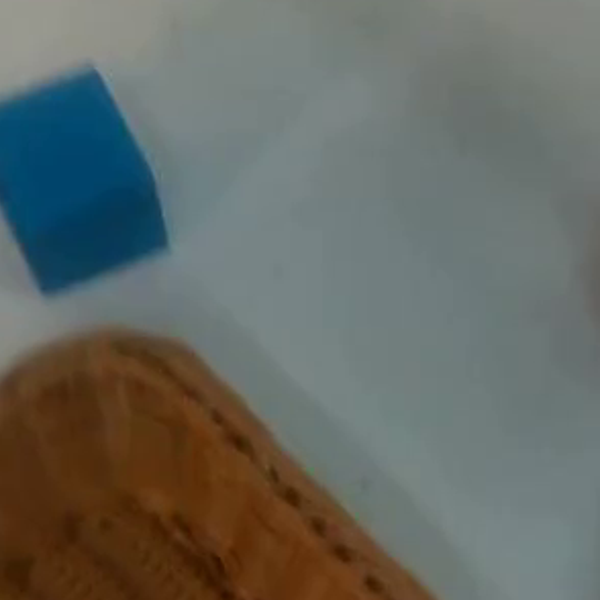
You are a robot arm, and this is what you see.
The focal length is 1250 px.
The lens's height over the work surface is 15.8 in.
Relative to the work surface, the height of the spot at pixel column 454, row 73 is 0.0 in.
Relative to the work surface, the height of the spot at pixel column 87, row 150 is 1.9 in.
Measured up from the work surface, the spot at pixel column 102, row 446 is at 1.4 in.
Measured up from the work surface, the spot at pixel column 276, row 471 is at 2.6 in.
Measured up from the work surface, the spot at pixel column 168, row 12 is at 0.0 in.
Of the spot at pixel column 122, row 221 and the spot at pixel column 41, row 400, the spot at pixel column 41, row 400 is higher.
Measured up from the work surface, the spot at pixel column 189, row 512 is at 0.8 in.
